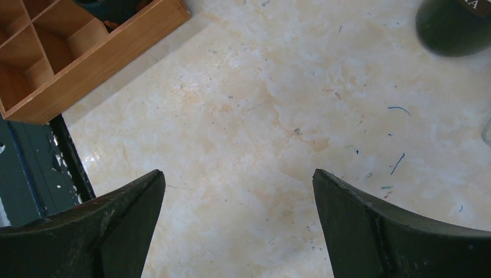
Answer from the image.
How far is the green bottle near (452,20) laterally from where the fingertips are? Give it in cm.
Right 17.0 cm.
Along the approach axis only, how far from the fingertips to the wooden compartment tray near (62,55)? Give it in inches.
8.4 in.
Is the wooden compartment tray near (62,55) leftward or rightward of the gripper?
Left.
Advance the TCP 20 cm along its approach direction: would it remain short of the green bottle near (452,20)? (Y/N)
N.
